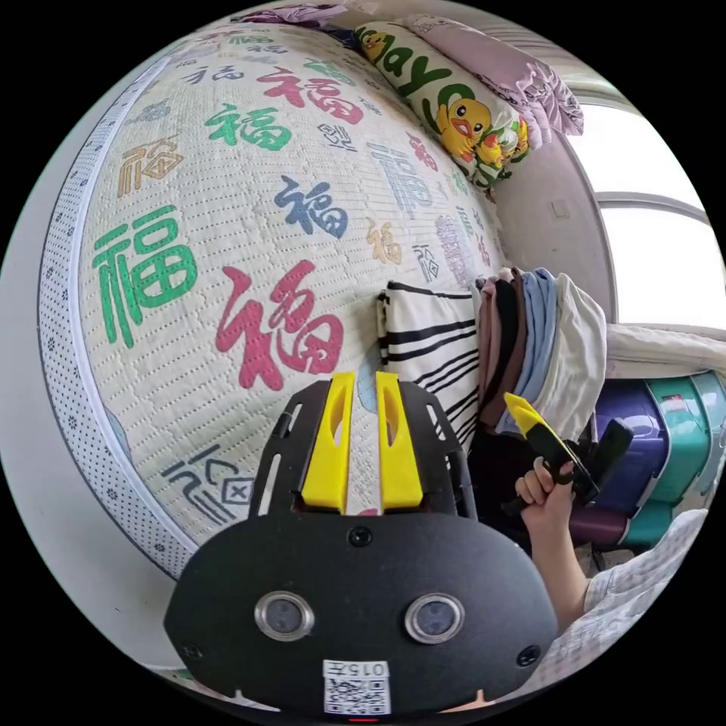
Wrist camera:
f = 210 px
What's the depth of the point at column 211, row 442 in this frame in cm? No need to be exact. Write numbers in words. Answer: Twelve centimetres.
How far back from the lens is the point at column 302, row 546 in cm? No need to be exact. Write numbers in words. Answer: Four centimetres.
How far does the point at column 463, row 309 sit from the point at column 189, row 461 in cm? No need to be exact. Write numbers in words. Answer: Thirty-seven centimetres.
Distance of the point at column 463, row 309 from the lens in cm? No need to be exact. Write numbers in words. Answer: Thirty-one centimetres.
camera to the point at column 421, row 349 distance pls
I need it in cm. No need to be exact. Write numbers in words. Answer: Twenty-three centimetres.
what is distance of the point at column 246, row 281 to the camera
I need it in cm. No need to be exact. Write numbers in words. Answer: Thirteen centimetres.
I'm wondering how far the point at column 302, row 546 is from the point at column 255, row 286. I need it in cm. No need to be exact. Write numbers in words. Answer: Fifteen centimetres.
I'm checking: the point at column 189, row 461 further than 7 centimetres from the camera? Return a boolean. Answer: True
